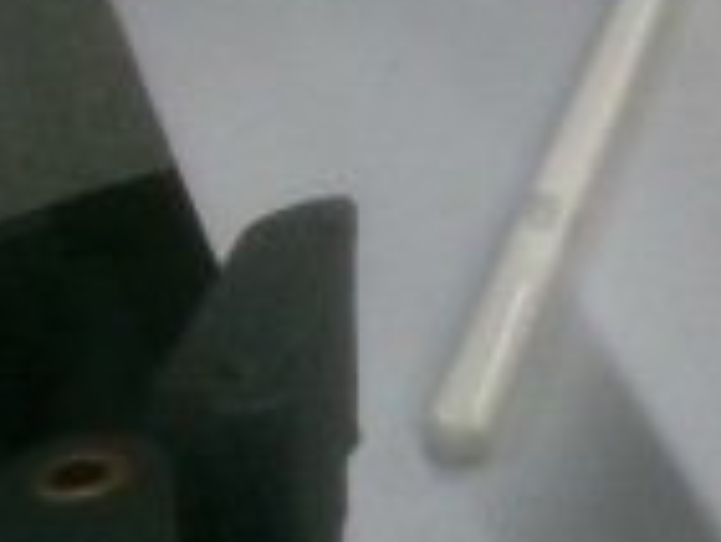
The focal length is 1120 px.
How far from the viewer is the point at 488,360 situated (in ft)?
0.461

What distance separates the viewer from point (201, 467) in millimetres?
71

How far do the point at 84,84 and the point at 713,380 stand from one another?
0.964 meters

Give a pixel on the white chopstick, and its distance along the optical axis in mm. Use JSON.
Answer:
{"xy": [631, 28], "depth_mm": 161}

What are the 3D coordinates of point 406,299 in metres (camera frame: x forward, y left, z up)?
(0.148, -0.006, -0.004)

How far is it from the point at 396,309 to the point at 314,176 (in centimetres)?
2.5

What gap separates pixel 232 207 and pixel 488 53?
0.145 feet

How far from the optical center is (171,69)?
0.175 metres

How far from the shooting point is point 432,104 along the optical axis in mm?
162

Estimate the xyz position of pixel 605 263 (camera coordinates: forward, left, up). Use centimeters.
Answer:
(14.5, -3.3, 0.1)

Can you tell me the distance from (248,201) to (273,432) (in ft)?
0.300

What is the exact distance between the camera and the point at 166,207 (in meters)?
0.294

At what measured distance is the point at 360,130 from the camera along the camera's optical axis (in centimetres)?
16.2

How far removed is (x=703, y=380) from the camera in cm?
13.5

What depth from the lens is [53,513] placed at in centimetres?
6.6
